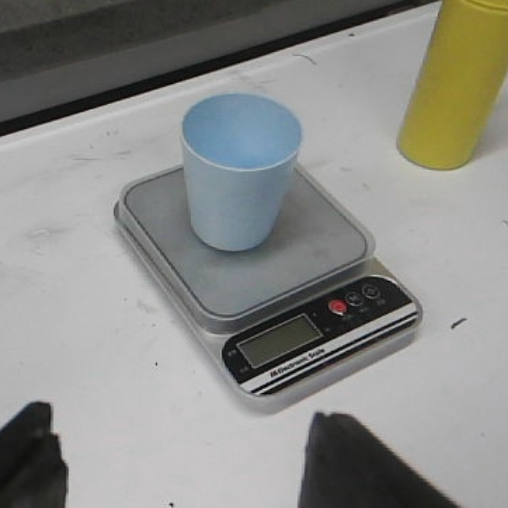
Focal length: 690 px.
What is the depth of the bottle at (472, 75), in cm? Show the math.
Physical size ≈ 6.1 cm
Edge pixels: (425, 55), (500, 87)
Size in the image = √((500 - 425)² + (87 - 55)²) = 82 px
Depth = focal length · physical size / size in the image = 690 · 6.1 / 82 = 51.3 cm
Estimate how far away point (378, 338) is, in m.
0.450
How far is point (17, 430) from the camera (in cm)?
10.5
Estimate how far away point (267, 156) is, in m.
0.453
